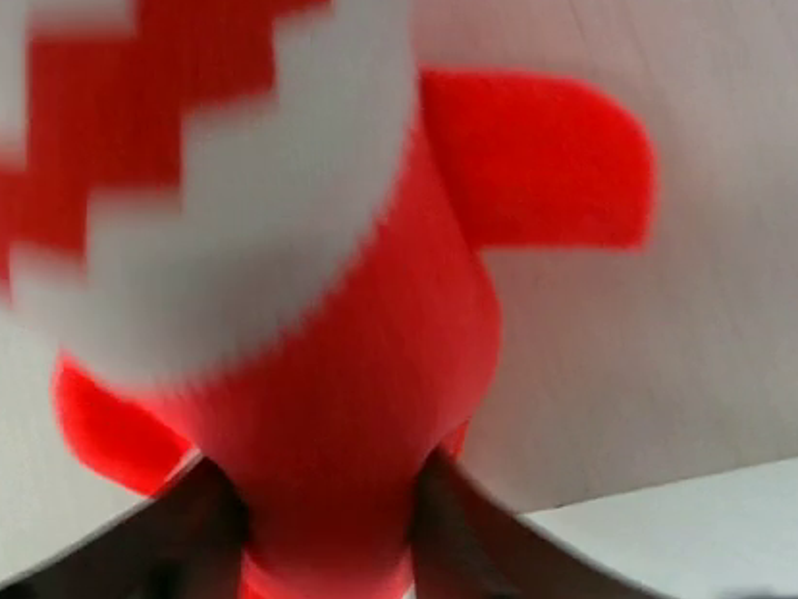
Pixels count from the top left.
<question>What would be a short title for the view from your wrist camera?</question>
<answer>Red and white soft object up close</answer>
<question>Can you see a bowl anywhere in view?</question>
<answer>No, there's no bowl.</answer>
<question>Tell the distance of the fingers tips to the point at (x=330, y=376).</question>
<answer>Approximately 0.04 m</answer>
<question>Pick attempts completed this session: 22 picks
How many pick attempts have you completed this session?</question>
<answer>I have completed 22 picks this session.</answer>
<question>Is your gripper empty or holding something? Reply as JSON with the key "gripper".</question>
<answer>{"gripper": "holding something"}</answer>
